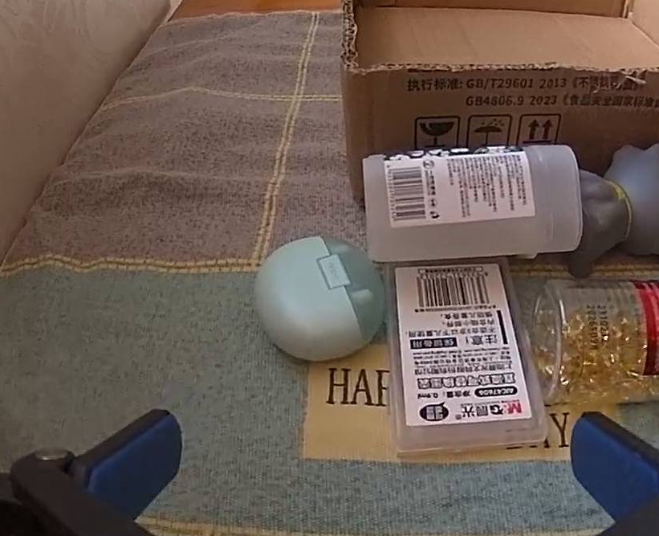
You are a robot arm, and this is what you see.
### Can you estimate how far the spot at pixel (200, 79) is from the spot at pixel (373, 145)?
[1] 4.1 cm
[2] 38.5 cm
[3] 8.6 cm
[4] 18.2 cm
4

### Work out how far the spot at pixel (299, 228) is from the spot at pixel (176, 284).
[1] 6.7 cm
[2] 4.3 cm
1

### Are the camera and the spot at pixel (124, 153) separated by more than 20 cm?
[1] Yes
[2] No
1

